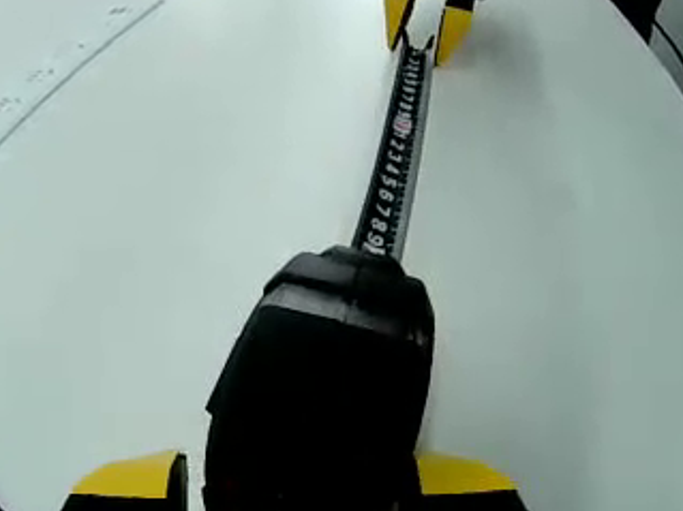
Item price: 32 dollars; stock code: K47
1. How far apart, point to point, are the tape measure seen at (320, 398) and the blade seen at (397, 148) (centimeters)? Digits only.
18.6
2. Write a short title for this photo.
Extending a Black Tape Measure
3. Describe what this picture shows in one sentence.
Yellow and black gripper fingers are near a black tape measure with its numbered blade pulled out over a pale white surface.
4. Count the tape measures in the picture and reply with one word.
One
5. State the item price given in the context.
32 dollars
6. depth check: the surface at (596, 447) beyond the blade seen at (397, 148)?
no
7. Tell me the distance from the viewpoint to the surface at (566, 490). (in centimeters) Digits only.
14.6
